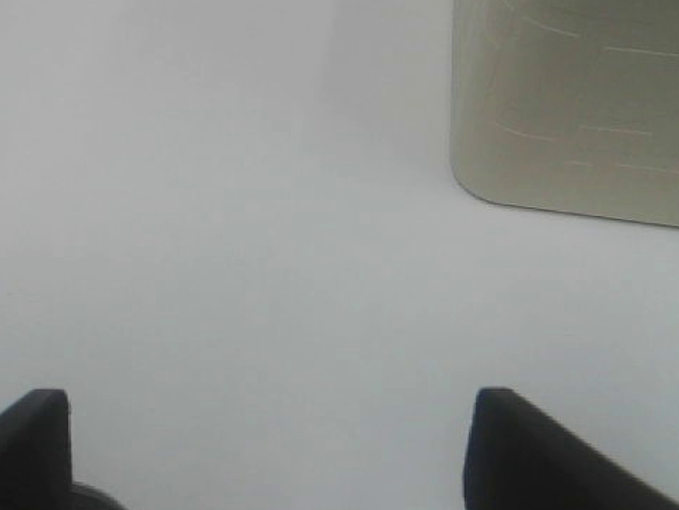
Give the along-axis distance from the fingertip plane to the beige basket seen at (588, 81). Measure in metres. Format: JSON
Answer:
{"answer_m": 0.233}
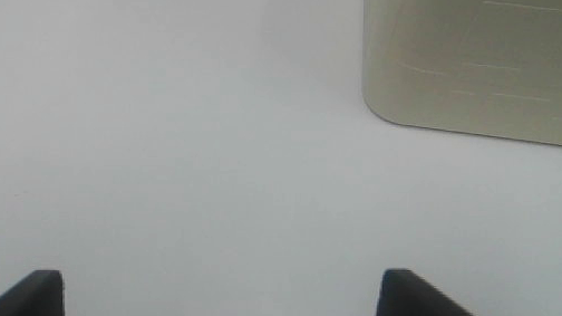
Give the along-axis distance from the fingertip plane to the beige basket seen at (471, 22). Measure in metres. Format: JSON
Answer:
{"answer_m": 0.231}
